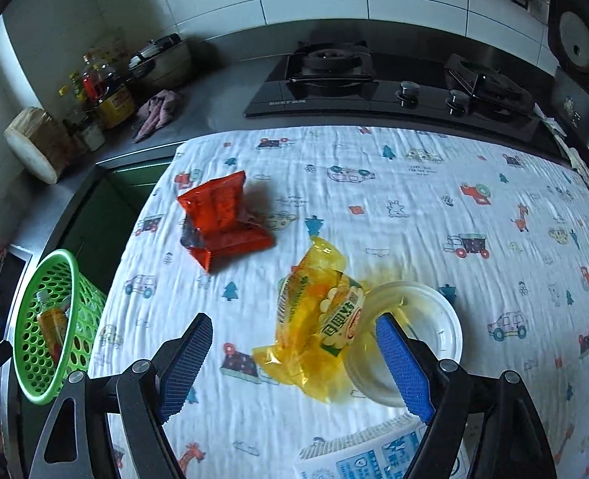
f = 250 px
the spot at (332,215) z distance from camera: 0.249 m
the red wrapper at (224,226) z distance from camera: 0.223 m
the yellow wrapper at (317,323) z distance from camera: 0.141 m
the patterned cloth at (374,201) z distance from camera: 0.251 m
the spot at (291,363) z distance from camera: 0.146 m
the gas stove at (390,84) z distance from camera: 0.442 m
